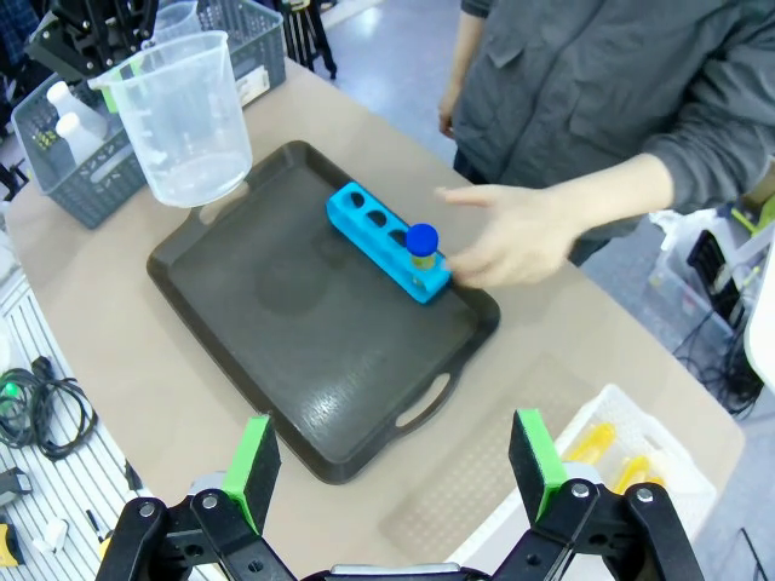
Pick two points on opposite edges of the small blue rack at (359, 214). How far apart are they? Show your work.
Real size ≈ 17.3 cm
Edge pixels: (335, 193), (440, 288)
Size in pixels = sqrt((440 - 335)^2 + (288 - 193)^2) = 142 px
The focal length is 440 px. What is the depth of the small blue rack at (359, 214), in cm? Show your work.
Distance = focal length * real size / size in pixels = 440 * 17.3 / 142 = 53.6 cm
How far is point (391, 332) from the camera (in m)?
0.522
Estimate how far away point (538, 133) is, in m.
0.547
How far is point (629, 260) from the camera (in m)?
1.550
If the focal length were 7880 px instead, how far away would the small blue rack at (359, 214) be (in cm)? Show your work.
Distance = focal length * real size / size in pixels = 7880 * 17.3 / 142 = 960.0 cm
